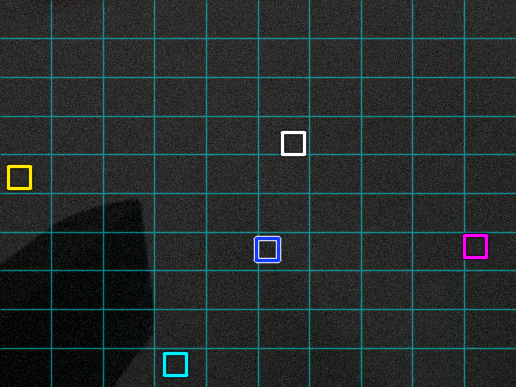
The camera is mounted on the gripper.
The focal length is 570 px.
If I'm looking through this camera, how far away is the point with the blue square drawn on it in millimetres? 133 mm
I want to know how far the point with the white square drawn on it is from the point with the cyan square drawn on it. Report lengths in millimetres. 58 mm
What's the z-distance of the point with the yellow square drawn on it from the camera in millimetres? 161 mm
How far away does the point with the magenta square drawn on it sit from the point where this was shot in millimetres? 120 mm
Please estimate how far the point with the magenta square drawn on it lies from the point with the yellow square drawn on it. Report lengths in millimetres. 116 mm
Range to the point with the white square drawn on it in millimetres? 143 mm
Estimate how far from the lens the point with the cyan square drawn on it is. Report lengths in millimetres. 129 mm
